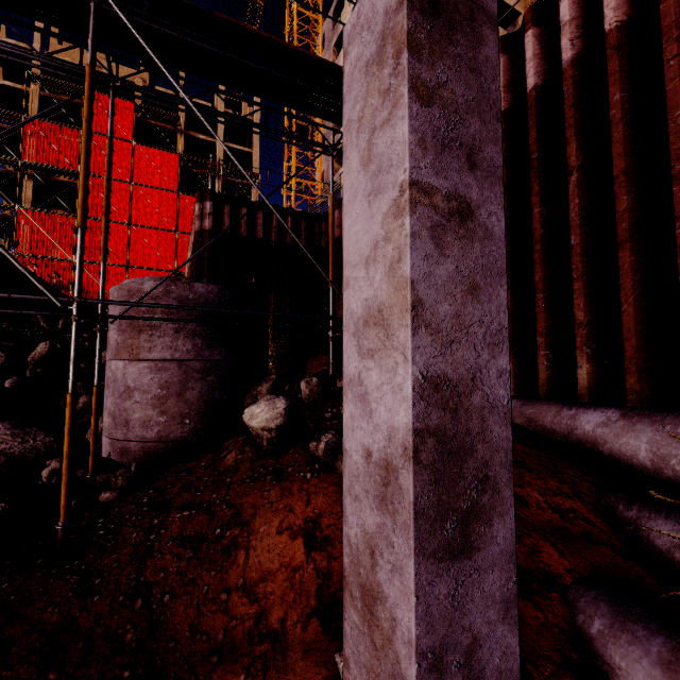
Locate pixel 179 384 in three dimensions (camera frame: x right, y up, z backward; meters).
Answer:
(-3.02, -0.83, -6.37)

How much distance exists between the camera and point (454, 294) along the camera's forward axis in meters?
1.52

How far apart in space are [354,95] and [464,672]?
2829 millimetres

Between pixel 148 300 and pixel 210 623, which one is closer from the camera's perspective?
pixel 210 623

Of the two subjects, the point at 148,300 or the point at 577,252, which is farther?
the point at 148,300

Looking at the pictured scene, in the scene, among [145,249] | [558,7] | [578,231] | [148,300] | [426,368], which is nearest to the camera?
[426,368]

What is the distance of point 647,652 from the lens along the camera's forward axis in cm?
180

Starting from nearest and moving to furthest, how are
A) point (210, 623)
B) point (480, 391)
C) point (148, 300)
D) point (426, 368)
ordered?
1. point (426, 368)
2. point (480, 391)
3. point (210, 623)
4. point (148, 300)

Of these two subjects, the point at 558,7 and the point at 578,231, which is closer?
the point at 578,231

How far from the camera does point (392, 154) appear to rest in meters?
1.55

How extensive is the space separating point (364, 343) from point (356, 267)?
424mm

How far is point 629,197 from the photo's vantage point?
12.5 ft

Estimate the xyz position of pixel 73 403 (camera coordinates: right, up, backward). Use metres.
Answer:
(-3.06, -0.73, -3.91)

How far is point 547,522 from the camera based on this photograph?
273cm

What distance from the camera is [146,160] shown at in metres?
32.7

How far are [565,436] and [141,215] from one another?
37.9 m

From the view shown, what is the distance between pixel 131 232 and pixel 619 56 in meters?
36.6

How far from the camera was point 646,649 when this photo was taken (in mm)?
1807

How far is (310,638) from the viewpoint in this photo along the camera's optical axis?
8.32ft

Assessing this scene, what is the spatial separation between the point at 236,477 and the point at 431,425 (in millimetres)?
3870

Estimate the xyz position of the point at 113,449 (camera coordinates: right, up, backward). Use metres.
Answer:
(-4.30, -2.08, -6.45)

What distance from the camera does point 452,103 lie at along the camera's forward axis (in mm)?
1588

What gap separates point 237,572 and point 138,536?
1394mm
